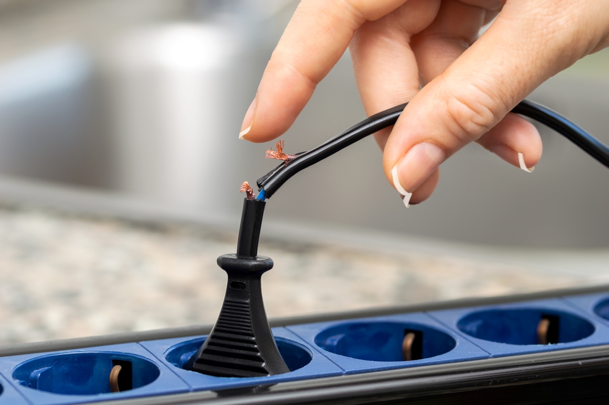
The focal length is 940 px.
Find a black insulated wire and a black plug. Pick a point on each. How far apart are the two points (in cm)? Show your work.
Black insulated wire: pixel (329, 148), depth ≈ 26.3 cm
Black plug: pixel (241, 311), depth ≈ 26.6 cm
Difference in the image plane ≈ 5.2 cm
Depth difference = 26.6 - 26.3 = 0.3 cm
Distance = √(difference in the image plane² + depth difference²) = √(5.2² + 0.3²) = 5.2 cm
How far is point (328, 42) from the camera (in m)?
0.294
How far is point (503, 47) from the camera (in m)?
0.258
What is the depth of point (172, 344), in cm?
28.7
